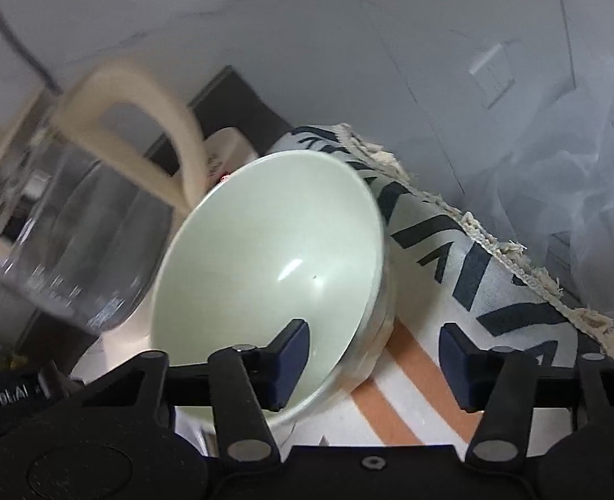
The point at (x=131, y=4) — depth?
12.8 inches
The point at (x=63, y=304) or the green bowl near (x=272, y=263), farther from camera?
the point at (x=63, y=304)
Please tell me whether the point at (x=245, y=52) or the kettle near (x=81, y=230) is farther from the camera.
the point at (x=245, y=52)
In three-dimensional space, how far apart are the kettle near (x=81, y=230) and the green bowl near (x=272, y=263)?
5.2 inches
